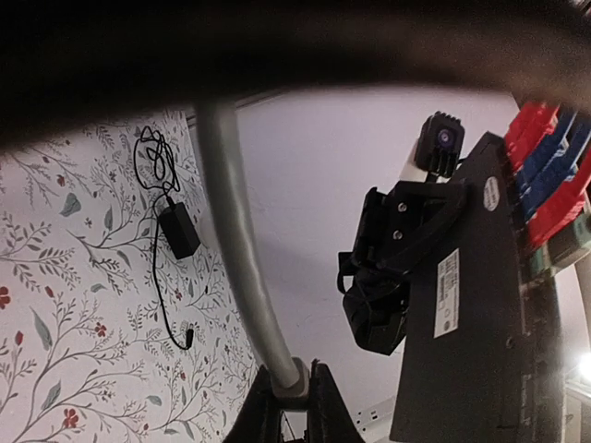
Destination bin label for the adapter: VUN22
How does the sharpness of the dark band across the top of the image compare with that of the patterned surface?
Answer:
The dark band across the top is noticeably more blurred than the patterned surface.
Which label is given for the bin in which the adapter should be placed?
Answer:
The adapter should be placed in the bin labelled VUN22.
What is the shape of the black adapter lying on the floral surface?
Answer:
A rectangular block
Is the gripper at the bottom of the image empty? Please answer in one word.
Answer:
No
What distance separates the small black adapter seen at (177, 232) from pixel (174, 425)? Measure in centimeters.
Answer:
25.8cm
